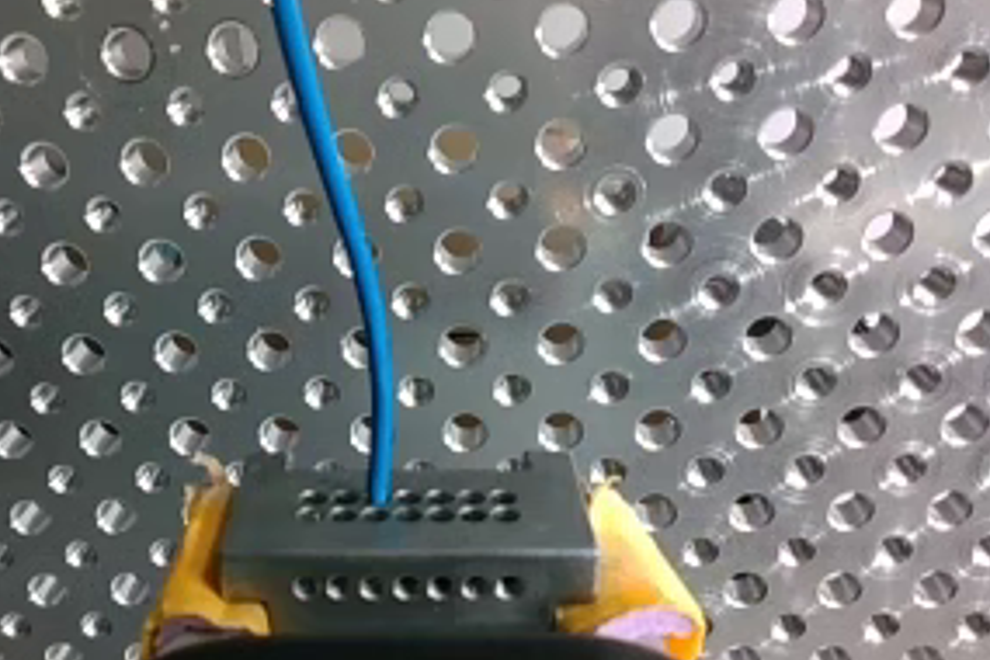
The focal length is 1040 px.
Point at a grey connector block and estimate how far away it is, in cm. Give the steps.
Pixel: (460, 561)
Endpoints: (223, 547), (591, 542)
Size in pixels = sqrt((591 - 223)^2 + (547 - 542)^2) = 368 px
True size: about 4.2 cm
Depth = focal length * true size / size in pixels = 1040 * 4.2 / 368 = 11.9 cm
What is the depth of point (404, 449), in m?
0.226
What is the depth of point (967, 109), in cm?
18.8
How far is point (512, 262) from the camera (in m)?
0.206
